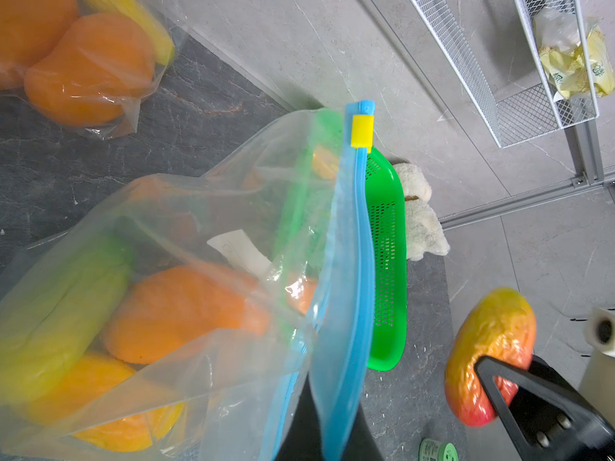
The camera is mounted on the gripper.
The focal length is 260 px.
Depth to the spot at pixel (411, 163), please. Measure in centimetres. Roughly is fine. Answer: roughly 67 centimetres
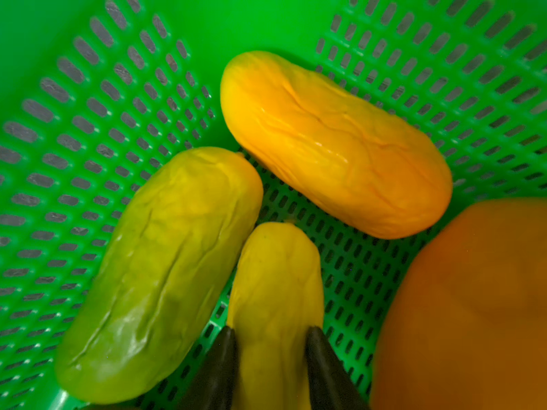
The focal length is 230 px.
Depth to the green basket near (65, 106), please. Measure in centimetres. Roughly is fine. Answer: roughly 8 centimetres
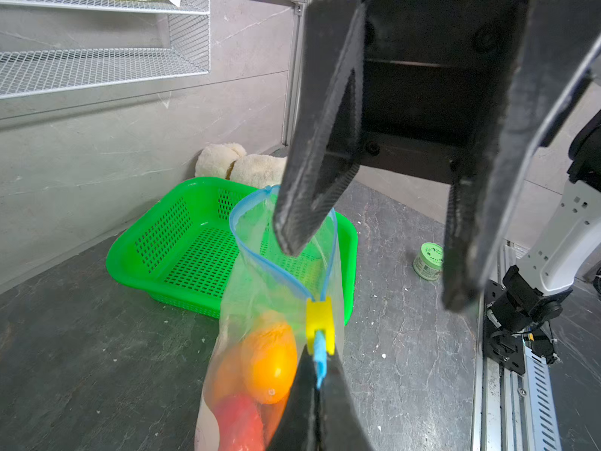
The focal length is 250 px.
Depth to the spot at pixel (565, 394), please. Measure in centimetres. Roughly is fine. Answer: roughly 42 centimetres
